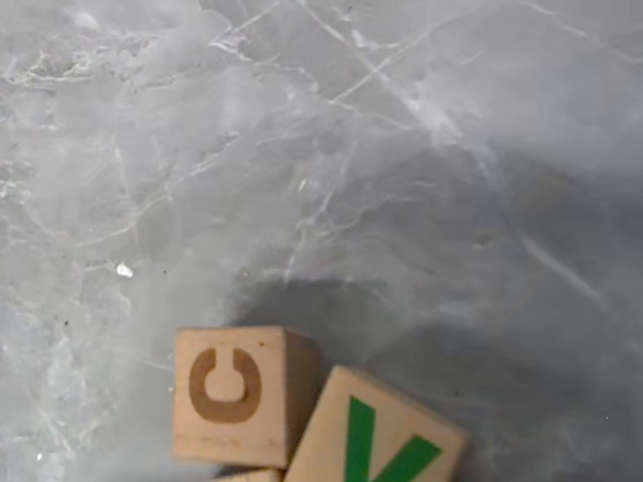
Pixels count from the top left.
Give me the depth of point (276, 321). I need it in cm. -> 20.1 cm from the camera.
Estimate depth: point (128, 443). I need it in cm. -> I'd estimate 20.4 cm.
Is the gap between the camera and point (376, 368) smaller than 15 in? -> Yes.
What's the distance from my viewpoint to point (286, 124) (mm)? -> Maybe 212 mm.
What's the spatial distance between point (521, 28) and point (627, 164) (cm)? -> Around 4.3 cm, point to point.
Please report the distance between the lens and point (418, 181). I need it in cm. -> Close to 20.0 cm.
